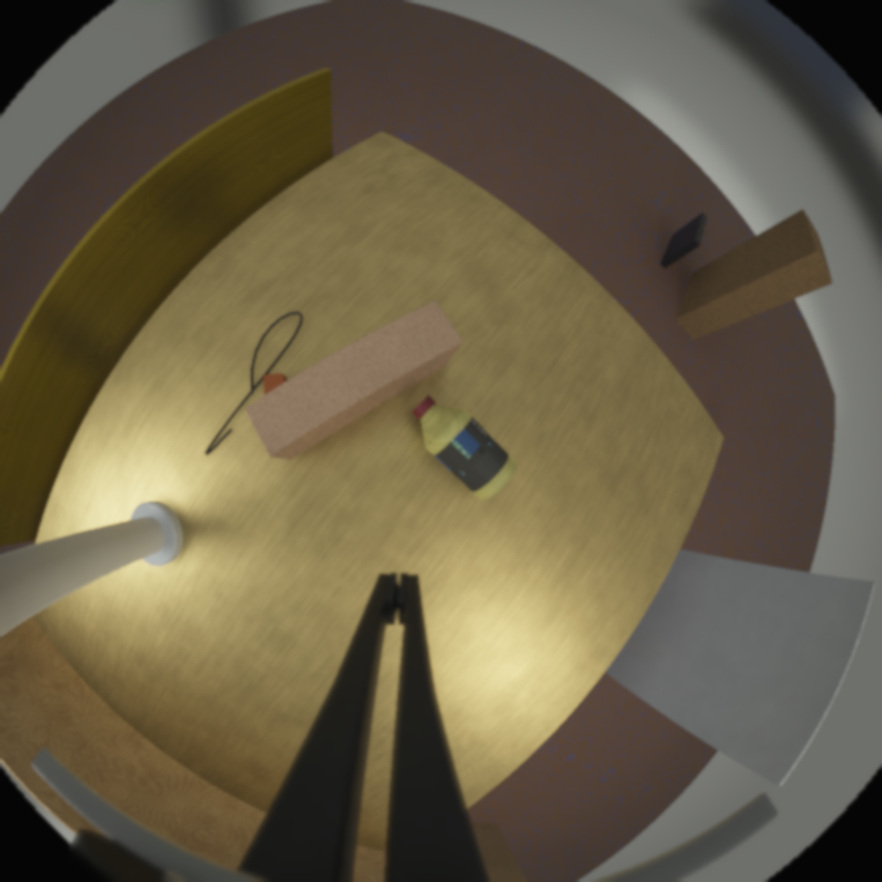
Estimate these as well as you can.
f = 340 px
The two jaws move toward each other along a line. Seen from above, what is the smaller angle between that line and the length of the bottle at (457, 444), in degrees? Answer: 44
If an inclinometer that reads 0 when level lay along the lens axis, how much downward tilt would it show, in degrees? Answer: 77
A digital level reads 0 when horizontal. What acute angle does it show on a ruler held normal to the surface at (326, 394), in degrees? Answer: 90
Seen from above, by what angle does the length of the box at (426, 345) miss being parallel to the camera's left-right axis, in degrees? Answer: 33
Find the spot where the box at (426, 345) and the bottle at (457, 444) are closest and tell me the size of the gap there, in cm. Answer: 2.5
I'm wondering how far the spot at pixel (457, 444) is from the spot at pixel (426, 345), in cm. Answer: 11.4
